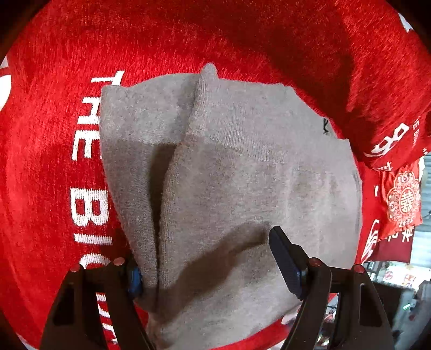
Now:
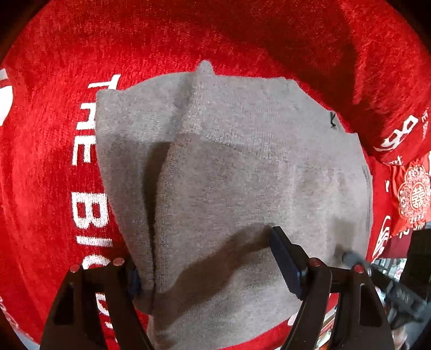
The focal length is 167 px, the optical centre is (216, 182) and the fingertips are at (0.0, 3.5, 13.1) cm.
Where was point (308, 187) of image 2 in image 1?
[303, 189]
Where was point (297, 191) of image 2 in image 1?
[292, 193]
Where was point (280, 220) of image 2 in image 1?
[277, 220]
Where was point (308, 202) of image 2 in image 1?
[303, 203]
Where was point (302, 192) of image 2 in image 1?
[297, 194]
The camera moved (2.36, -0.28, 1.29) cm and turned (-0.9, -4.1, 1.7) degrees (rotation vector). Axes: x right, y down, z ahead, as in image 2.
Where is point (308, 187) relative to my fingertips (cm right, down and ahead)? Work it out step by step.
In image 1: (303, 189)
Lens distortion: too large to triangulate
Depth by eye ≈ 14.2 cm
Right of the camera ≈ 8.9 cm
Down from the camera ≈ 0.4 cm
Offset = (right, down, depth) − fingertips = (8.9, 0.4, 14.2) − (0.0, 3.5, 13.1) = (8.9, -3.1, 1.1) cm
Is that point where the fingertips would close? no
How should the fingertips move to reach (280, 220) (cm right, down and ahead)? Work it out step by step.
In image 1: (277, 220)
Lens distortion: too large to triangulate
Depth by eye ≈ 13.1 cm
Right of the camera ≈ 5.4 cm
Down from the camera ≈ 3.2 cm
Offset = (right, down, depth) − fingertips = (5.4, 3.2, 13.1) − (0.0, 3.5, 13.1) = (5.4, -0.3, 0.0) cm
Is that point where the fingertips would close? no
